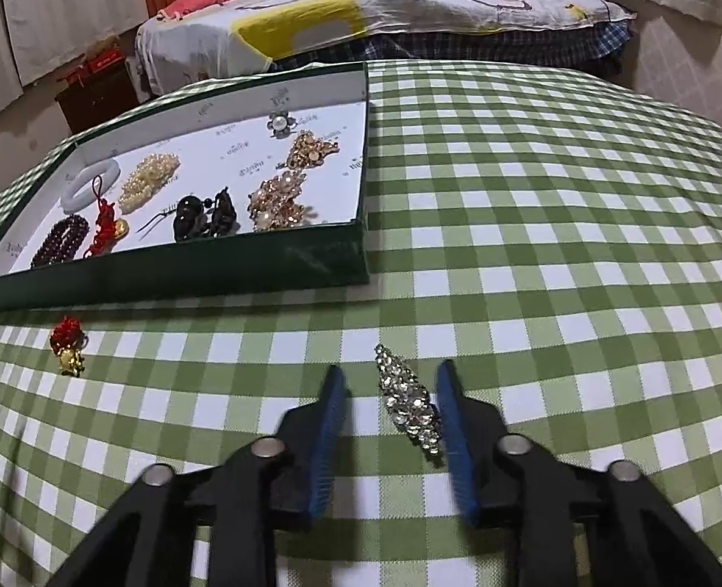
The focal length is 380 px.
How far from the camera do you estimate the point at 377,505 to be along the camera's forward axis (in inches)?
4.09

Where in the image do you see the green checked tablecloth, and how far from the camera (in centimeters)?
(582, 231), 16.6 centimeters

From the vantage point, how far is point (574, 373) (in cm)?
11.9

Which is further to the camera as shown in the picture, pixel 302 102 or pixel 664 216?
pixel 302 102

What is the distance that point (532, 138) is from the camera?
228mm

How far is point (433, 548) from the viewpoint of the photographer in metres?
0.092

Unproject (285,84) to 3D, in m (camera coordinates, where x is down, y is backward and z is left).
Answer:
(-0.175, -0.277, 0.067)

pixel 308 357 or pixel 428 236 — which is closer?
pixel 308 357

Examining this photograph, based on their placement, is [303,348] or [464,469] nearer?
[464,469]

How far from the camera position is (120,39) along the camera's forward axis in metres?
1.521

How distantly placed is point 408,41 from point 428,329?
63.6cm

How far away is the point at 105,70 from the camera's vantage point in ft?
4.640

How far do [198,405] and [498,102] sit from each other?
0.306 m

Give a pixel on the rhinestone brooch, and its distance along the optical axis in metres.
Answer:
(407, 398), 0.121 metres

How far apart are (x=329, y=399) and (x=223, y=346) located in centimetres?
7.4

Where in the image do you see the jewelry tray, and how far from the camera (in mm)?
[302, 256], 146 mm

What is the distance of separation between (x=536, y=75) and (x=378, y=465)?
0.459 metres

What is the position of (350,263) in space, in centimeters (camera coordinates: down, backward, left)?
(-1.2, -15.0, 0.4)

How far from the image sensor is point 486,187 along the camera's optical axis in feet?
0.641

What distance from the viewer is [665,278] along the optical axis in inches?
5.49
